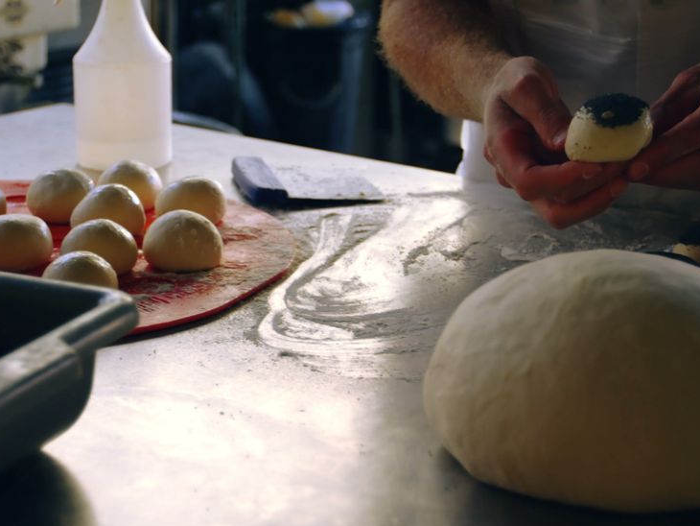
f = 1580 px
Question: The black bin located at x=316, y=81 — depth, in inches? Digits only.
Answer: 171.1

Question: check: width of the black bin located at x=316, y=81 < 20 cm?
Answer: no

